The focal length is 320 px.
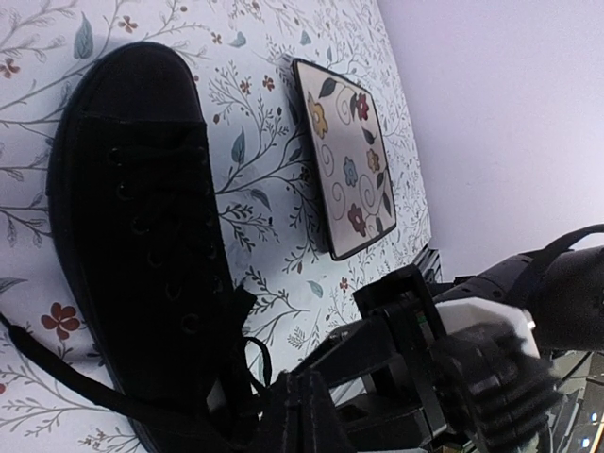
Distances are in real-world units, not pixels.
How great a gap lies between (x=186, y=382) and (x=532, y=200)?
79.6 cm

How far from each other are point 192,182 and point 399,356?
4.89 inches

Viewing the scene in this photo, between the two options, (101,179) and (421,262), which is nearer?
(101,179)

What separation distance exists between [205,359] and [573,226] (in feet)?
2.732

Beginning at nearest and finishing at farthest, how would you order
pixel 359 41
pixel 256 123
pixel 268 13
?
pixel 256 123 → pixel 268 13 → pixel 359 41

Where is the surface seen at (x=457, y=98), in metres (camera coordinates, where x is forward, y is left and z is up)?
(0.679, -0.383, 0.300)

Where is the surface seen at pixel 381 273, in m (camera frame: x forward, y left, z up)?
(0.452, -0.119, -0.074)

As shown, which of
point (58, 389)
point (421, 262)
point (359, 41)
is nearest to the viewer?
point (58, 389)

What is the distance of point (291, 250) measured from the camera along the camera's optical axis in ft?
0.930

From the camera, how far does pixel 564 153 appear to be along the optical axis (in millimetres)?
560

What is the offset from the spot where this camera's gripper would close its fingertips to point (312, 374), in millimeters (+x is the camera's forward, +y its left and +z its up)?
(-5, -4, 7)

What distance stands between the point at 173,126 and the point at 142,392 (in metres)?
0.127

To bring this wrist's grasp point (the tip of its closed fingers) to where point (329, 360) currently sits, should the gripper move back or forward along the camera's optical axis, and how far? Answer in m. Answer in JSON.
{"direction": "forward", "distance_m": 0.037}

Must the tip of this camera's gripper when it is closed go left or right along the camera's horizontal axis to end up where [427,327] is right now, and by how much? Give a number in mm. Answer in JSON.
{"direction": "right", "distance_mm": 59}

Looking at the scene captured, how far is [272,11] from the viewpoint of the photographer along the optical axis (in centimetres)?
29.9

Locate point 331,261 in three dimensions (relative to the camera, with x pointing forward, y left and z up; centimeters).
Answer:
(33.6, -3.4, -4.2)

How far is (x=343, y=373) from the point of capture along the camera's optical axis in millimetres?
129

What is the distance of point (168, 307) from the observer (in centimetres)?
12.9

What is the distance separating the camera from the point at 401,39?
0.719 m

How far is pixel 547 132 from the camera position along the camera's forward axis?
0.574 meters

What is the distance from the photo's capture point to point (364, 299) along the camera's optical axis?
18.9 centimetres

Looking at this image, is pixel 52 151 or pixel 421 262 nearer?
pixel 52 151

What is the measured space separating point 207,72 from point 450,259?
2.483 ft

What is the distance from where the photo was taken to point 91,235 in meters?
0.119

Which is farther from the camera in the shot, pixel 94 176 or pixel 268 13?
pixel 268 13

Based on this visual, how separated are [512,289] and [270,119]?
235mm

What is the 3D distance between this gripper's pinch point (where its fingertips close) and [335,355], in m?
0.041
